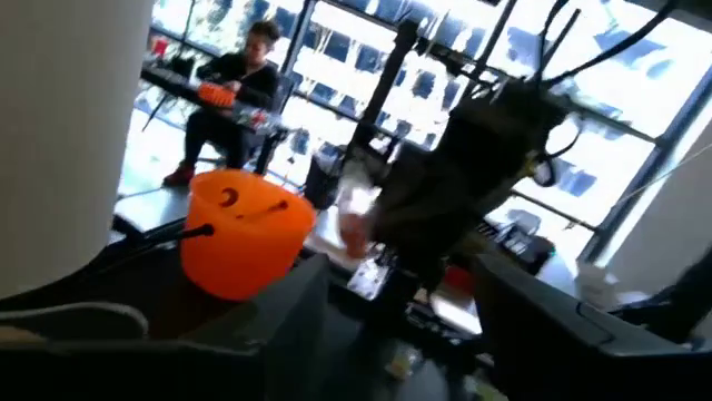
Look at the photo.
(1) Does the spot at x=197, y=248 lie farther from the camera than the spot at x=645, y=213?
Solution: No.
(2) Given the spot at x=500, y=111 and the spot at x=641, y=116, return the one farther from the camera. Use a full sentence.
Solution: Of the spot at x=500, y=111 and the spot at x=641, y=116, the one sitting further away is the spot at x=641, y=116.
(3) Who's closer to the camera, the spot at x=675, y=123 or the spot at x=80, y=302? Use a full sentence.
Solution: The spot at x=675, y=123 and the spot at x=80, y=302 differ in depth, and the closer of them is the spot at x=80, y=302.
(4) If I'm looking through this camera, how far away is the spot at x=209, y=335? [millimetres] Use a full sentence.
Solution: The spot at x=209, y=335 has a depth from the camera of 59 mm.
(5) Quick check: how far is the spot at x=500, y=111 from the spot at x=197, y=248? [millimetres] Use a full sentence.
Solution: Going straight from the spot at x=500, y=111 to the spot at x=197, y=248 covers 380 mm.
